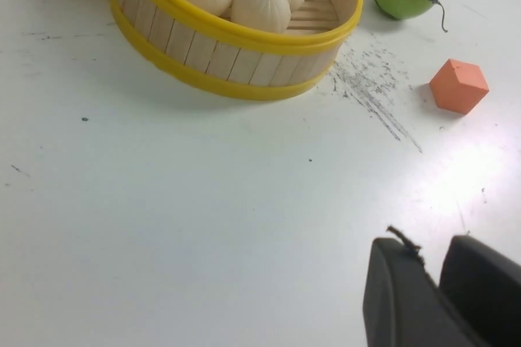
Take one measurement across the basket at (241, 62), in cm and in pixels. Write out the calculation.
Actual size ≈ 21.4 cm
Opposite edges: (113, 15), (359, 15)
Size in the image = 359 - 113 = 246 px
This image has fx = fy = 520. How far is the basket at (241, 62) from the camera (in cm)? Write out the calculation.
Distance from the camera = focal length × actual size / size in the image = 520 × 21.4 / 246 = 45.2 cm
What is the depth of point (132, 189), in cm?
35.6
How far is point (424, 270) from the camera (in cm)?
10.0
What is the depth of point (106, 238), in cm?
32.8
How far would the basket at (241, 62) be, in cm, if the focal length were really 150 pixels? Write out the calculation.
Distance from the camera = focal length × actual size / size in the image = 150 × 21.4 / 246 = 13.0 cm
